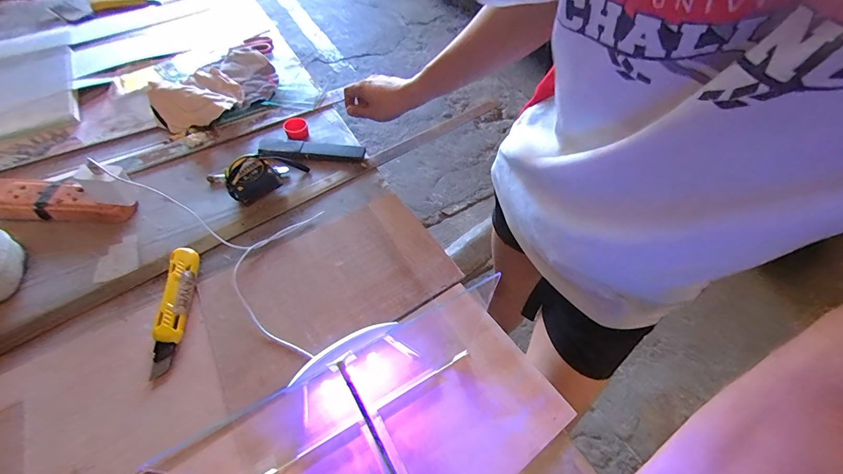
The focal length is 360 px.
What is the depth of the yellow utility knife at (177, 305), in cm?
43.7
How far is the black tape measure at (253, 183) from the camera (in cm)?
55.1
